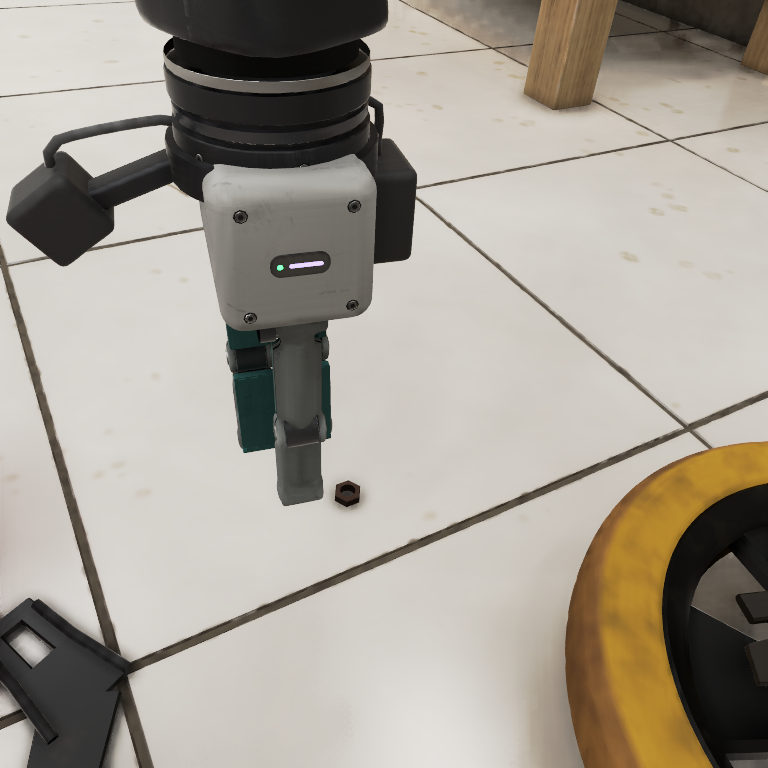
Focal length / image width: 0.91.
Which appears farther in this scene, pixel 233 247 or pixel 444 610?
pixel 444 610

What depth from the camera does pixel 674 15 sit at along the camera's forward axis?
4.610ft

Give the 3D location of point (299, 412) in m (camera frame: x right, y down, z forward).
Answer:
(-0.033, 0.011, 0.273)

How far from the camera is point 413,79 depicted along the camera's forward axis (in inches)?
40.49

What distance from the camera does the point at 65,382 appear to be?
495 millimetres

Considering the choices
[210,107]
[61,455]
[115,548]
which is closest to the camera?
[210,107]

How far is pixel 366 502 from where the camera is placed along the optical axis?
43.4 cm

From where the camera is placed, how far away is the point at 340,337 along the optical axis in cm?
55.6

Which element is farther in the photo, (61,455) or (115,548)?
(61,455)

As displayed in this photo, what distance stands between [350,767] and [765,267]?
1.998 feet

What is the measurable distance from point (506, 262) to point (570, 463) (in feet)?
0.829

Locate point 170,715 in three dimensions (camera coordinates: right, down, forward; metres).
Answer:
(-0.100, 0.156, 0.330)

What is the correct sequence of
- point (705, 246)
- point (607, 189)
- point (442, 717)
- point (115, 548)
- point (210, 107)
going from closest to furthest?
point (210, 107)
point (442, 717)
point (115, 548)
point (705, 246)
point (607, 189)

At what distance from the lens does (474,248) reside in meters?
0.678

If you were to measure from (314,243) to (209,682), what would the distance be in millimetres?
237

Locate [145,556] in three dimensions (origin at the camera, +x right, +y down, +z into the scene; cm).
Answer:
(-13.4, 9.7, 39.4)

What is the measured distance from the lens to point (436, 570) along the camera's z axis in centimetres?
40.1

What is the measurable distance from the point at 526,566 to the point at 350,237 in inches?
10.20

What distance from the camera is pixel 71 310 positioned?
55.7cm

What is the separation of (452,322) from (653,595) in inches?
12.81

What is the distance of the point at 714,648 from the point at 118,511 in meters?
0.321

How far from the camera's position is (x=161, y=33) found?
3.629 feet

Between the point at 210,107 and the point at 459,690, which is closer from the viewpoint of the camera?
the point at 210,107
